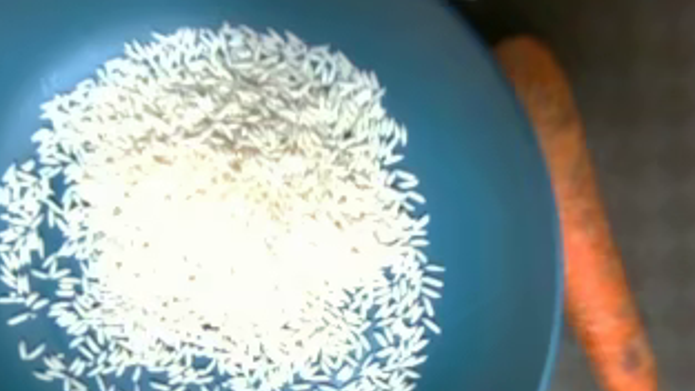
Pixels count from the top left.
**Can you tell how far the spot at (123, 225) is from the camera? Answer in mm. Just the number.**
232

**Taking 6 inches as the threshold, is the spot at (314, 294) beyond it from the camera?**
yes

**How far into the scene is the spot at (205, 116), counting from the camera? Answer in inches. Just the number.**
8.9

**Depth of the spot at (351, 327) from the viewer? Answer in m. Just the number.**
0.233

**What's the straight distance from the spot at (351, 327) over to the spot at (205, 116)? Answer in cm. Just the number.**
8.1

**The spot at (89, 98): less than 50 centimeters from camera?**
yes

